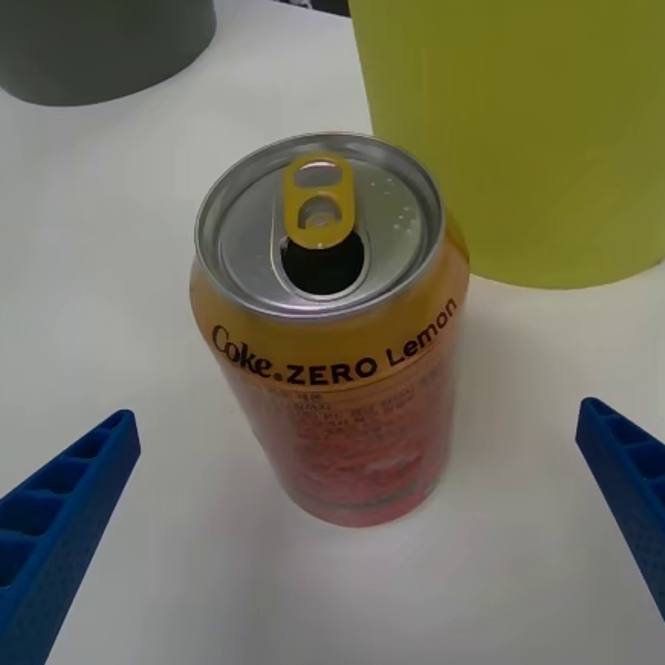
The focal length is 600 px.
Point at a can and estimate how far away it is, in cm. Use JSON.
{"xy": [337, 301], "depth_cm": 11.9}
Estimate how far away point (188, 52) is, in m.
0.406
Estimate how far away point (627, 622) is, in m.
0.178
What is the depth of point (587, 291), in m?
0.259
